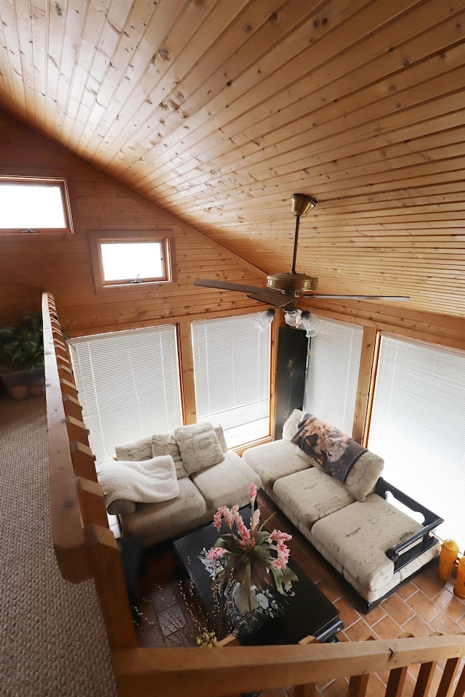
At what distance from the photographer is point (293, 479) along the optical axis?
402 centimetres

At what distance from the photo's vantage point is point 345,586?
3.21m

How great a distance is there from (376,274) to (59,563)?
3.17 metres

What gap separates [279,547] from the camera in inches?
93.5

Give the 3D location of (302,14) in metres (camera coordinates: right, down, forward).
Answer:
(0.21, -1.02, 1.06)

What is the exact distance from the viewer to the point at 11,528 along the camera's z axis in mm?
1513

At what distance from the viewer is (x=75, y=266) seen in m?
3.69

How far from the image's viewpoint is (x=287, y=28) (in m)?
1.13

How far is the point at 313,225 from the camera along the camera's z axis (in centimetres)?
264

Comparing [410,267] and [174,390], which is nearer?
[410,267]

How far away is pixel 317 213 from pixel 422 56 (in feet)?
4.54

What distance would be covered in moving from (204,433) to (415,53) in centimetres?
397

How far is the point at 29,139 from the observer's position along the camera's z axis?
3.17 meters

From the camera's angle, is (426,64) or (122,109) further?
(122,109)

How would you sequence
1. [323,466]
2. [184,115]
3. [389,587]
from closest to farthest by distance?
1. [184,115]
2. [389,587]
3. [323,466]

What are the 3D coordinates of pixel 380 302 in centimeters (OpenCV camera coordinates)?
(165, -51, 387)

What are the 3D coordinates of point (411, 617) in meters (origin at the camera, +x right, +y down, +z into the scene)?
(1.55, 2.34, 3.01)

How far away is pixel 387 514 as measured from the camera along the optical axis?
3496 millimetres

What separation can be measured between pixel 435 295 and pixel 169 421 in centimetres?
349

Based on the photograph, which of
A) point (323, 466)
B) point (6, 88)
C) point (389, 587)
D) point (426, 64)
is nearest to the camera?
point (426, 64)

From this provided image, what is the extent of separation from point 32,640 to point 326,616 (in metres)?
2.34

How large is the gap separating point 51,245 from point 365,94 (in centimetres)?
324

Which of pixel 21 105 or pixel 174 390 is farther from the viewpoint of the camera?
pixel 174 390
